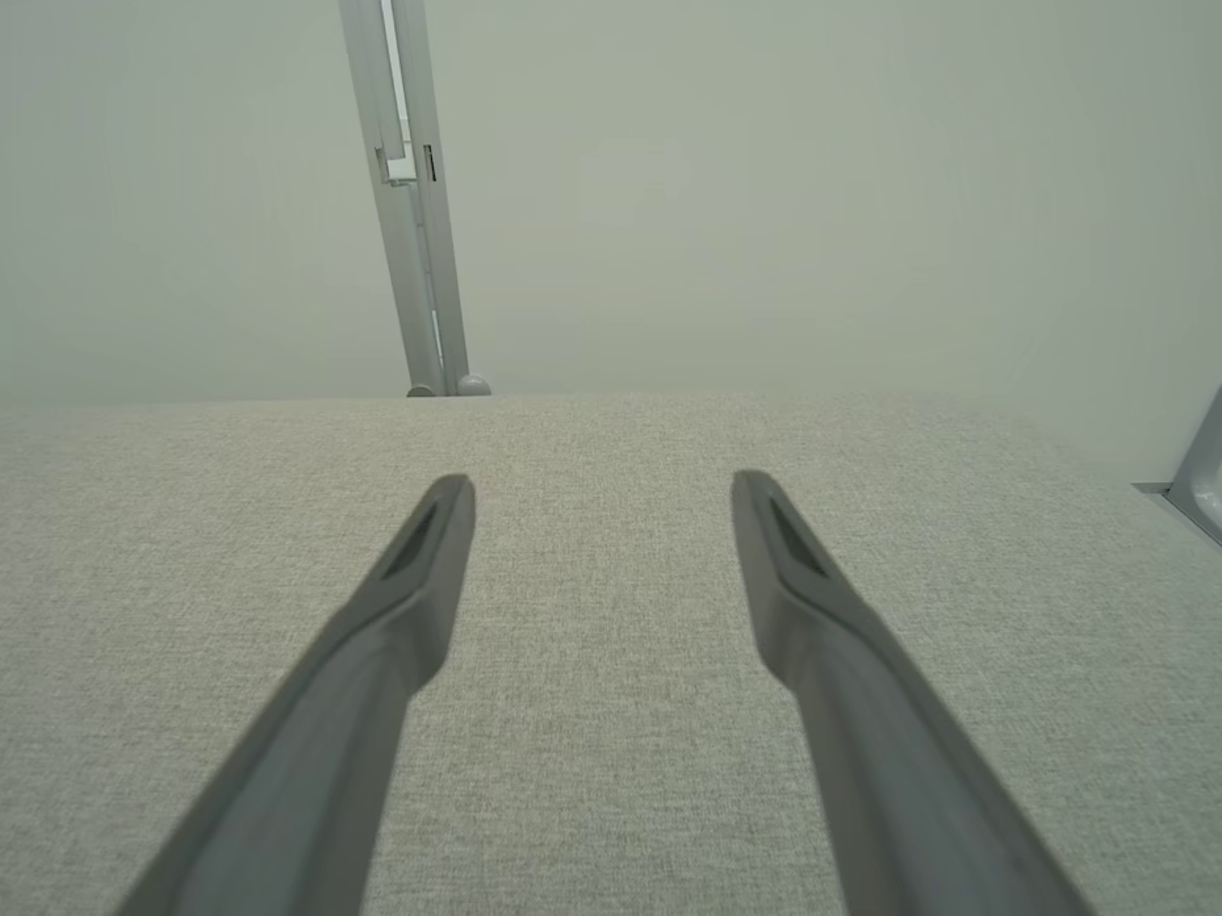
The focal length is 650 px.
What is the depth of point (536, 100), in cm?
64.9
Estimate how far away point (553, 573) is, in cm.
29.4
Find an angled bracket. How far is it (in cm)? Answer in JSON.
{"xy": [1209, 467], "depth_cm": 83.5}
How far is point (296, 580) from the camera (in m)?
0.293
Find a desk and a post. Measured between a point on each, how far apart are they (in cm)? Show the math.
Desk: pixel (1, 561), depth ≈ 30.7 cm
Post: pixel (409, 206), depth ≈ 70.3 cm
Difference in the image plane ≈ 32.9 cm
Depth difference = 70.3 − 30.7 = 39.6 cm
Total distance = √(difference in the image plane² + depth difference²) = √(32.9² + 39.6²) = 51.5 cm
